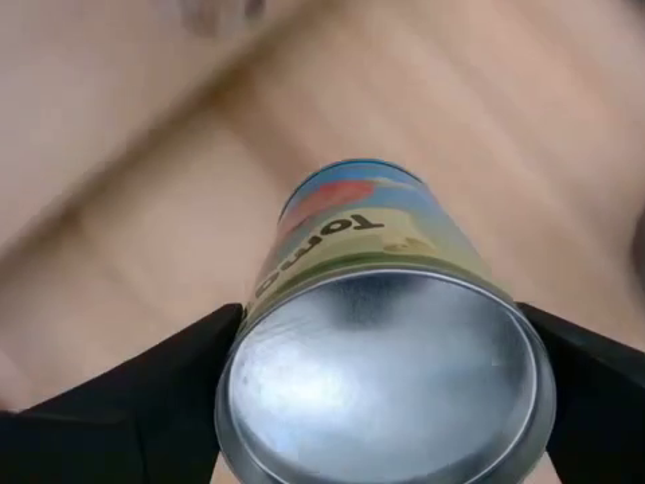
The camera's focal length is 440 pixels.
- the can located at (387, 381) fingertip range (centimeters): 2.6
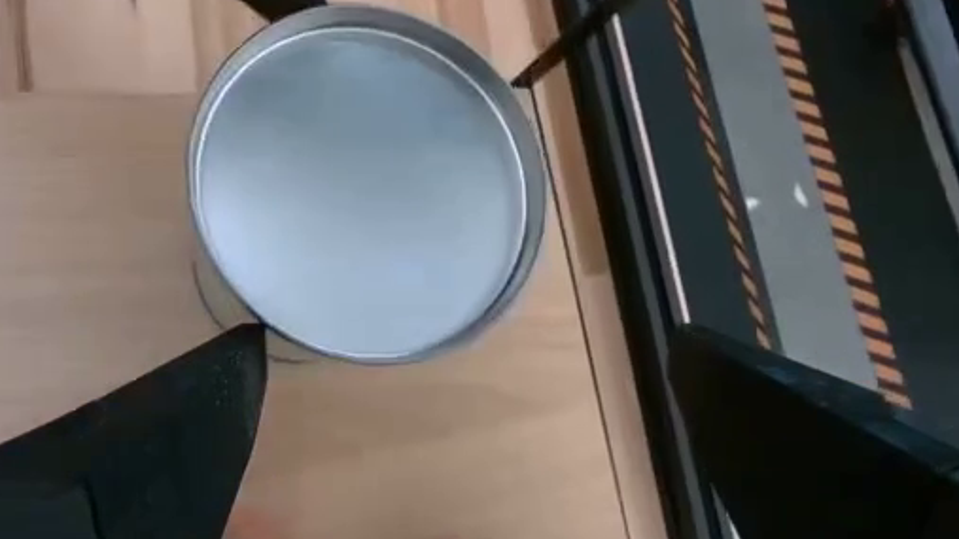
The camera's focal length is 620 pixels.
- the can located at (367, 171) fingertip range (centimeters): 3.8
